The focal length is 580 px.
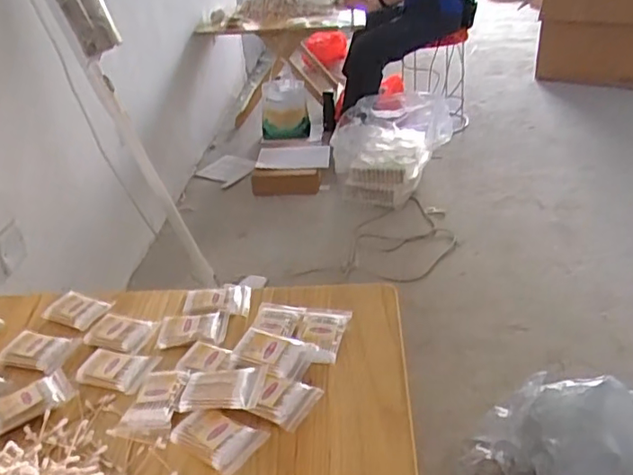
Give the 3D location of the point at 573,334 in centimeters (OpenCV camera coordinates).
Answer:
(63.9, 24.1, 145.4)

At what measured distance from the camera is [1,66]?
1246 millimetres

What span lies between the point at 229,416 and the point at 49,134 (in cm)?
99.2

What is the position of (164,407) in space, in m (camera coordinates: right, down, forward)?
(-0.168, 0.188, 0.635)

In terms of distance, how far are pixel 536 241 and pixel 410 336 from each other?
579 mm

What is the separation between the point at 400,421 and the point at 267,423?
14.9cm

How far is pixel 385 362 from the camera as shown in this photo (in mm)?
736

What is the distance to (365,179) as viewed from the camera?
2047 millimetres

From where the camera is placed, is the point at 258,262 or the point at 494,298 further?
the point at 258,262

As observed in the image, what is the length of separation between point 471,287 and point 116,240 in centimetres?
101.2

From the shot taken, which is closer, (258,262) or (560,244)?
(560,244)

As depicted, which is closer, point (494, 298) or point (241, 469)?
point (241, 469)

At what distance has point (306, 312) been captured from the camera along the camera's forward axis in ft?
2.560

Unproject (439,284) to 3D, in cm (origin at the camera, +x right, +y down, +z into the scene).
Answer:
(36.0, 13.8, 170.6)

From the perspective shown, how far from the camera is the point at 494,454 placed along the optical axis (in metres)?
1.013

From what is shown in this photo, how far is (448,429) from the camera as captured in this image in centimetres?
132.8

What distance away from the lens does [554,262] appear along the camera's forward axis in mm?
1693

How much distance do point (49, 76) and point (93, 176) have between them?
26.5cm

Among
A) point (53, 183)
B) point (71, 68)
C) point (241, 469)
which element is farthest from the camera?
point (53, 183)

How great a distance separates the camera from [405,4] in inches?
96.46

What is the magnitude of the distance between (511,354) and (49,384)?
1.082m

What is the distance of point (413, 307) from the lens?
161.7cm

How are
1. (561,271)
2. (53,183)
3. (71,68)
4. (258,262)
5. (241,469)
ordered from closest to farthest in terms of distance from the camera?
(241,469) → (71,68) → (53,183) → (561,271) → (258,262)
